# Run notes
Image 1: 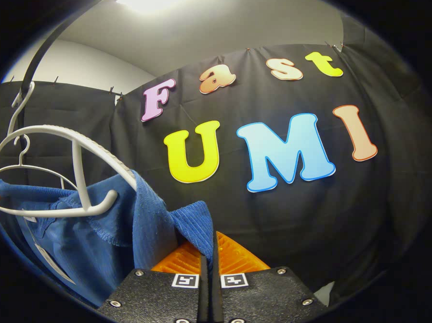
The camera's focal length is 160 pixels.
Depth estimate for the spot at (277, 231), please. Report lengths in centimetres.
48.6 cm.

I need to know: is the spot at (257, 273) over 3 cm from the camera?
Yes.

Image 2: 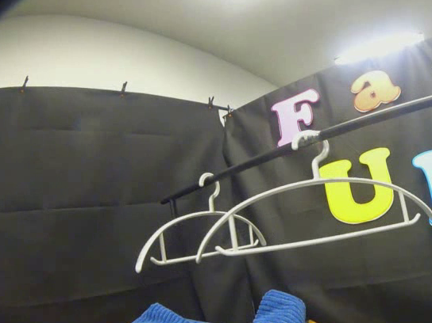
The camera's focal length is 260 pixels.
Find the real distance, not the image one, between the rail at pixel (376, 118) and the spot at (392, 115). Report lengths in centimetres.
2.4 cm.

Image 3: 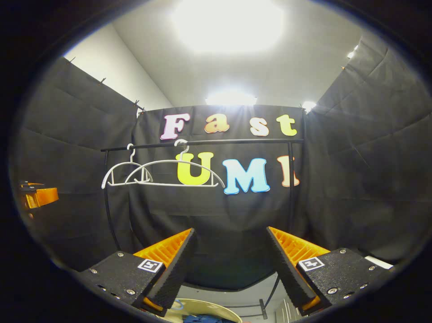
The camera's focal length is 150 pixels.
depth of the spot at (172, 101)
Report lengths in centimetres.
275.5 cm.

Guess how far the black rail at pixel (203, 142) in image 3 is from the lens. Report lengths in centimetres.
51.8 cm.

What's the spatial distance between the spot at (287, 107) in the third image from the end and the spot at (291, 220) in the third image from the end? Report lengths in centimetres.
51.6 cm.

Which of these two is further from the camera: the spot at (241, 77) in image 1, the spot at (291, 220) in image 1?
The spot at (241, 77) in image 1.

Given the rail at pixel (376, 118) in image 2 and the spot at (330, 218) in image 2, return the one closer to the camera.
The rail at pixel (376, 118) in image 2.

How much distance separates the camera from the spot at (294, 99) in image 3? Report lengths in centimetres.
237.4 cm.

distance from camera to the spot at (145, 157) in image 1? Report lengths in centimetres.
79.0 cm.

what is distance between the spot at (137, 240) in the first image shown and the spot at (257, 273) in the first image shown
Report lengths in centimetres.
8.1 cm.

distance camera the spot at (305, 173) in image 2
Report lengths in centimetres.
103.7 cm.

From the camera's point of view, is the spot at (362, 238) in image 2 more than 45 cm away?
Yes.

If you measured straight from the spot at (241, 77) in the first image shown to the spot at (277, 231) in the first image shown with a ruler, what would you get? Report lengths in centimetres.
83.2 cm.

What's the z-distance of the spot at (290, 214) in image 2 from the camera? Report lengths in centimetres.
102.3 cm.

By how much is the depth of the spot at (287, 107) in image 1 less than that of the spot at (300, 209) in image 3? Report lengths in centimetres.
38.4 cm.

